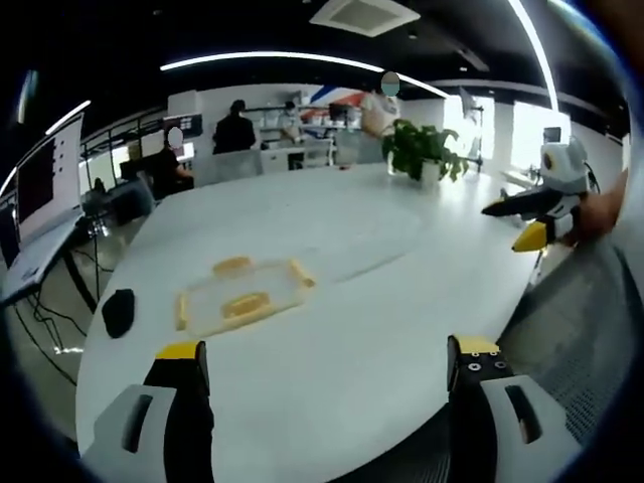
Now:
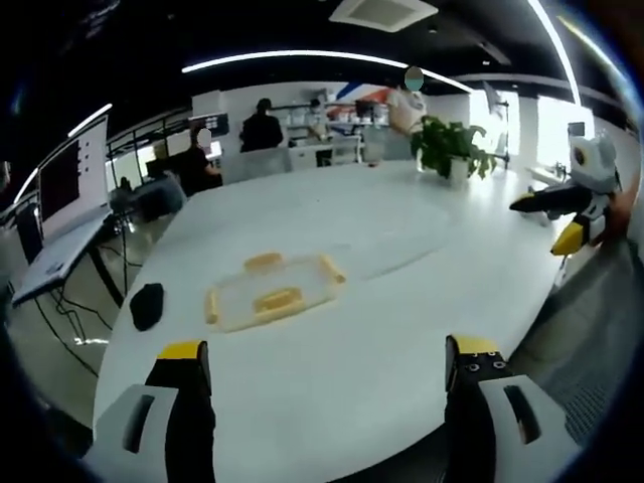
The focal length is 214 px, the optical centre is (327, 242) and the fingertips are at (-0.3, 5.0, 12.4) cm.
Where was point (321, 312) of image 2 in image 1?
[291, 316]
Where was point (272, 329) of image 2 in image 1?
[241, 334]
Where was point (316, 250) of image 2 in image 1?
[286, 254]
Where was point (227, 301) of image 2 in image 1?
[196, 306]
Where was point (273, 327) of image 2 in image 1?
[242, 332]
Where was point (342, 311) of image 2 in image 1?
[311, 315]
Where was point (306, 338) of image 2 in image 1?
[275, 343]
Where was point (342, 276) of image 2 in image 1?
[311, 280]
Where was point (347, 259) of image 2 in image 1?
[317, 263]
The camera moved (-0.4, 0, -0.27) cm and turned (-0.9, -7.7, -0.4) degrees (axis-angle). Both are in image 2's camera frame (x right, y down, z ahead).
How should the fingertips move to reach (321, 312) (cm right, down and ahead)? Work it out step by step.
Match in image 1: (291, 316)
Lens distortion: small
Corrected for the turn = (291, 316) rotated by (0.9, 7.7, 0.4) degrees = (320, 311)
Parallax in x = 320 − 321 = -1 px, too small to triangulate
Depth by eye ≈ 25.7 cm
Right of the camera ≈ -0.7 cm
Down from the camera ≈ 8.8 cm
From the fingertips = (right, down, depth) − fingertips = (-0.7, 8.8, 25.7) − (-0.3, 5.0, 12.4) = (-0.4, 3.8, 13.3) cm
If I closed now, would that point be between the fingertips? no
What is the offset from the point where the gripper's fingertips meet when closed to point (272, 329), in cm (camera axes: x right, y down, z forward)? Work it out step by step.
Match in image 1: (241, 334)
Lens distortion: too large to triangulate
Depth by eye ≈ 23.5 cm
Right of the camera ≈ -6.6 cm
Down from the camera ≈ 10.5 cm
From the fingertips = (right, down, depth) − fingertips = (-6.6, 10.5, 23.5) − (-0.3, 5.0, 12.4) = (-6.3, 5.5, 11.1) cm
If I closed now, would that point be between the fingertips? no
